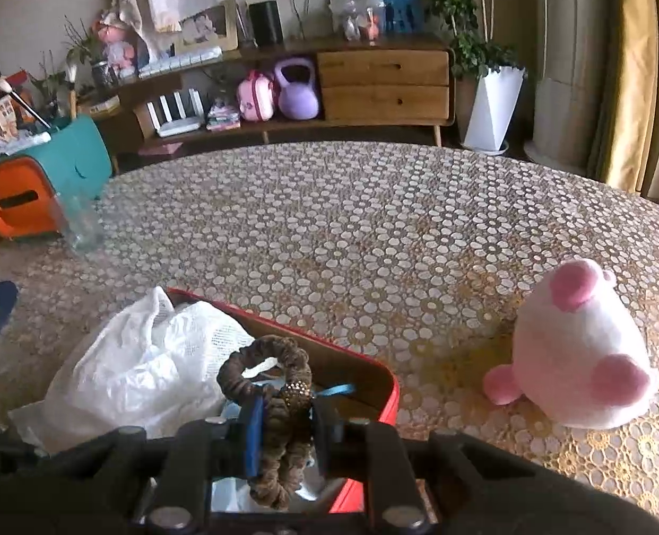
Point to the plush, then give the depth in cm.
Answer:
[578, 353], 19.2 cm

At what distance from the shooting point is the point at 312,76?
146.5 cm

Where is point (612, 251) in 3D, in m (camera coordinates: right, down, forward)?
(0.319, -0.028, 0.362)

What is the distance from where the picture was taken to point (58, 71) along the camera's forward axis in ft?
5.520

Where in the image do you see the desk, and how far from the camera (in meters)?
(350, 226), 0.420 meters

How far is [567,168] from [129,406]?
1764mm

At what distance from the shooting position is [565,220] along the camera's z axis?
1.336 feet

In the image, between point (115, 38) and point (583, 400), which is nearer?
point (583, 400)

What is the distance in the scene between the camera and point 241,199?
0.485 m

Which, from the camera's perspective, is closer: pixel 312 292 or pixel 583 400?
pixel 583 400

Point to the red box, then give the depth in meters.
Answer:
[390,382], 0.203 meters

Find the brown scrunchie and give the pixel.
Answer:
(268,369)

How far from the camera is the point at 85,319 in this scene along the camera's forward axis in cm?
34.7

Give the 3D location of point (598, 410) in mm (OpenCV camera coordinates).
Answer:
(160, 76, 180)

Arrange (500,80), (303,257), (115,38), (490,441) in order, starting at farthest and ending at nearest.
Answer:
(115,38)
(500,80)
(303,257)
(490,441)

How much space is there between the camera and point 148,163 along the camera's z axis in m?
1.734

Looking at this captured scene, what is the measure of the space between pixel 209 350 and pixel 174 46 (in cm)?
191.5

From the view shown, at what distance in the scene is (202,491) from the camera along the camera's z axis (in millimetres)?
58

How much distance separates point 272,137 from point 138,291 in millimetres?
1558

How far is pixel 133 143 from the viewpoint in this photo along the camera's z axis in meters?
1.714

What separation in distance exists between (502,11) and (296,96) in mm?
959
